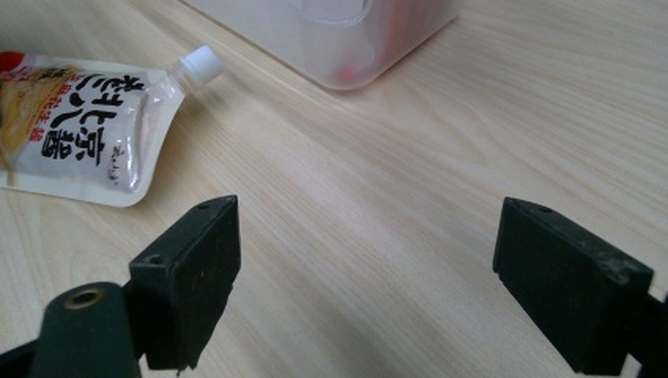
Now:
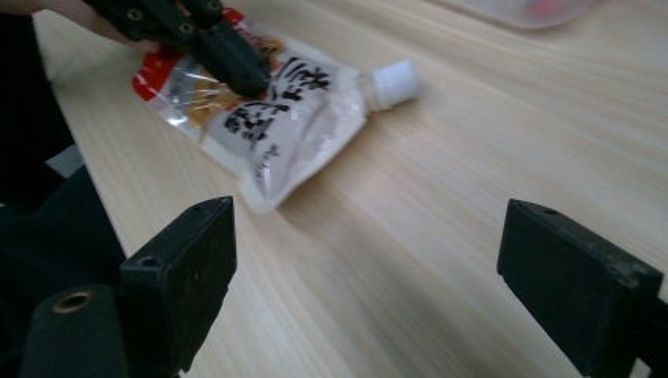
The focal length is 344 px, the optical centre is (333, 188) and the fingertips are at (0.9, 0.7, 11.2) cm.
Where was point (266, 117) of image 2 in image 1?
[96, 129]
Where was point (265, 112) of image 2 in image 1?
[90, 125]
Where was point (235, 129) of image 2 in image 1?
[64, 154]
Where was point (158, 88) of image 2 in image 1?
out of view
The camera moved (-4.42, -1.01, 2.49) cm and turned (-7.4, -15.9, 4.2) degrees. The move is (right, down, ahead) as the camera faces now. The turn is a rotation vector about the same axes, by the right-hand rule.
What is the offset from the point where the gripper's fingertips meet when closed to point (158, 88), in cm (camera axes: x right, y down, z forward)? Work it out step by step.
Match in image 1: out of view, so can't triangulate
Depth by eye ≈ 20.0 cm
Right of the camera ≈ -10.3 cm
Down from the camera ≈ -5.9 cm
Offset = (right, down, depth) − fingertips = (-10.3, -5.9, 20.0) − (0.9, 0.7, 11.2) = (-11.2, -6.6, 8.8) cm
Would closing now pinch that exact spot? no
